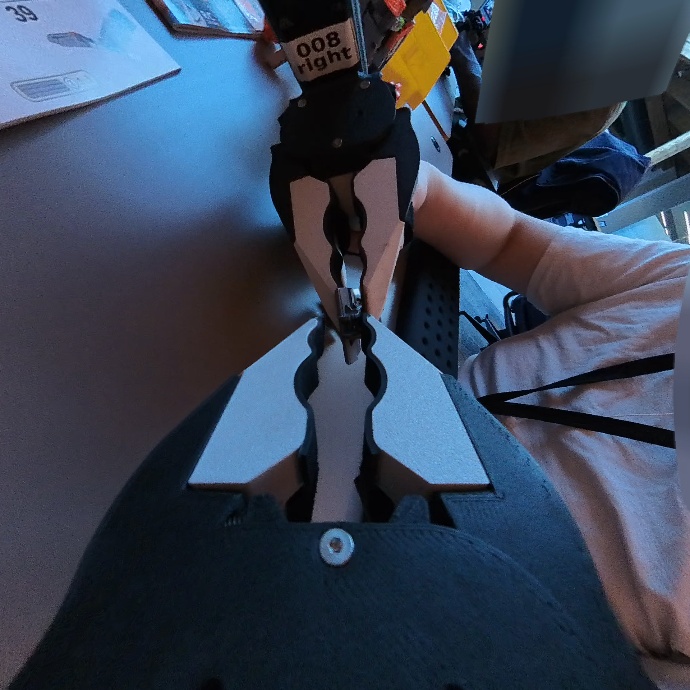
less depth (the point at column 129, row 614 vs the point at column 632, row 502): the point at column 129, row 614
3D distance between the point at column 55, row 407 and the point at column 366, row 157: 201 millimeters
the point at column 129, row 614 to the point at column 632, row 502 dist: 355 millimeters
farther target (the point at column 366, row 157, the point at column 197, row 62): the point at column 197, row 62
